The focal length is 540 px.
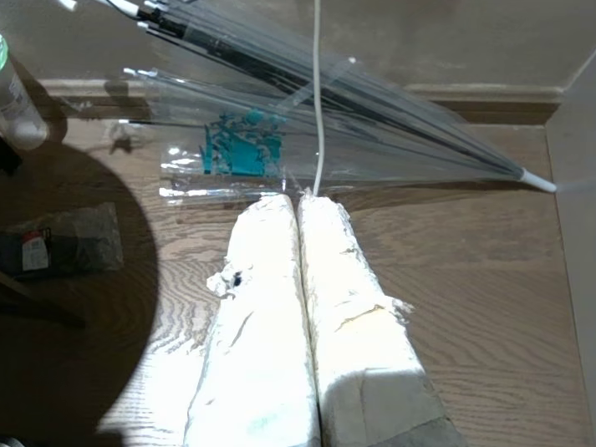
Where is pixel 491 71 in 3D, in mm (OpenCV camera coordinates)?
(264, -209, 775)

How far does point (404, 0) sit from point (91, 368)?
614mm

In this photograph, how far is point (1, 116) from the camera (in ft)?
2.436

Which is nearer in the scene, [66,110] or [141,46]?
[141,46]

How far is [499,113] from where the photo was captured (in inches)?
33.27

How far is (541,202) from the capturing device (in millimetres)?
823

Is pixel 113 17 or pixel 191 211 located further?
pixel 191 211

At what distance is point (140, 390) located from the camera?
2.301 feet

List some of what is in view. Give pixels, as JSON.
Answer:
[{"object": "clear umbrella", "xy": [369, 101]}]

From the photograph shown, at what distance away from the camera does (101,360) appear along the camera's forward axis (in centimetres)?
71.0

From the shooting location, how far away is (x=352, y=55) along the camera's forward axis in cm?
73.8

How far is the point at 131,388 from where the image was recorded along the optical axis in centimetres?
70.1

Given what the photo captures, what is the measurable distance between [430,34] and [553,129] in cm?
27.4

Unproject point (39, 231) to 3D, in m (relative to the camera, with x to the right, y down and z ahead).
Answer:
(-0.383, 0.011, 0.763)

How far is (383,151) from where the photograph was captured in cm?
72.7

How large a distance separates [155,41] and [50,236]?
32.8 cm

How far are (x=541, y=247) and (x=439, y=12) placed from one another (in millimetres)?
362
